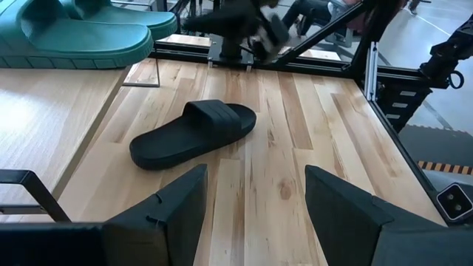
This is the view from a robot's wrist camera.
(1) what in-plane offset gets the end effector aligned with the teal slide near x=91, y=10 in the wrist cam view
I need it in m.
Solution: Getting the TCP in line with the teal slide near x=91, y=10 takes 0.246 m left and 0.113 m up.
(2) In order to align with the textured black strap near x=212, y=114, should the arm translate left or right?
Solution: The textured black strap near x=212, y=114 is positioned to the gripper's left.
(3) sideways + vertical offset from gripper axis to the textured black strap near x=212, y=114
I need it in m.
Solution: The sideways and vertical offset from the gripper's axis to the textured black strap near x=212, y=114 is 0.056 m left and 0.055 m down.
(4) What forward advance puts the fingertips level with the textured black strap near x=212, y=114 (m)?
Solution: The forward offset of the textured black strap near x=212, y=114 from the gripper's fingertips along the tool axis is 0.315 m.
